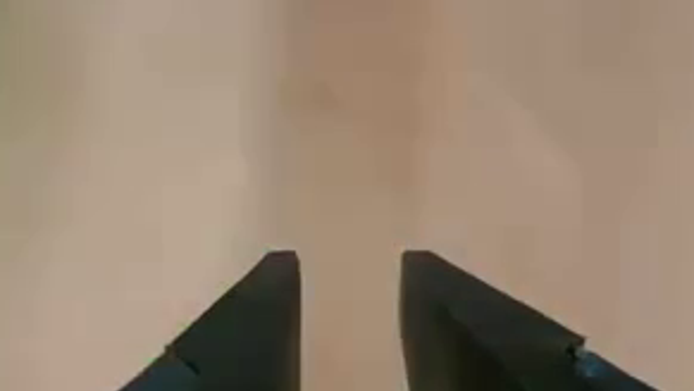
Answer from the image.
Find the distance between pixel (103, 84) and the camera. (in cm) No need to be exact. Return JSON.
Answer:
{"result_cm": 21}
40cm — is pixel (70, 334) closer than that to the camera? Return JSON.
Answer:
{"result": true}
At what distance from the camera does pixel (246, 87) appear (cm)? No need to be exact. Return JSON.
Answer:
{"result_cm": 21}
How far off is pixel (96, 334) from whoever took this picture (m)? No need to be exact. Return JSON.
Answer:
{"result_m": 0.19}
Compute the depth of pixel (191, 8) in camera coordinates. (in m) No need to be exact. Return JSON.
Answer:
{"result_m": 0.22}
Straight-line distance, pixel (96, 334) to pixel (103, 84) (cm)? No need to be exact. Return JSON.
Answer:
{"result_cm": 7}
